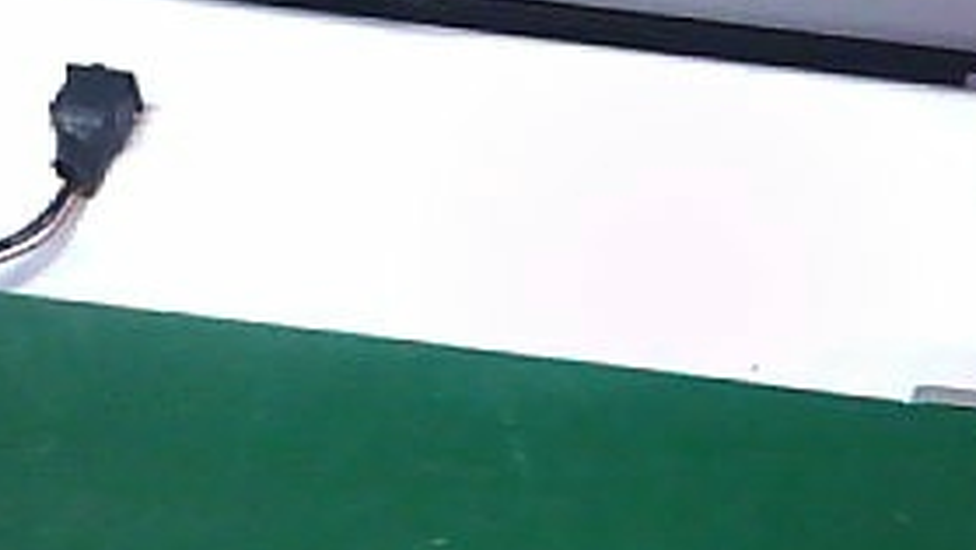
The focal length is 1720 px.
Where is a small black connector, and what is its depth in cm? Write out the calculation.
Pixel: (96, 106)
Edges: (63, 181), (114, 70)
Span in pixels = sqrt((114 - 63)^2 + (181 - 70)^2) = 122 px
Real span: about 3.7 cm
Distance from the camera = focal length * real span / span in pixels = 1720 * 3.7 / 122 = 52.2 cm
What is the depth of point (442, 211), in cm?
49.2
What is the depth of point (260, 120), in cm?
51.0
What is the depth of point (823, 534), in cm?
34.8
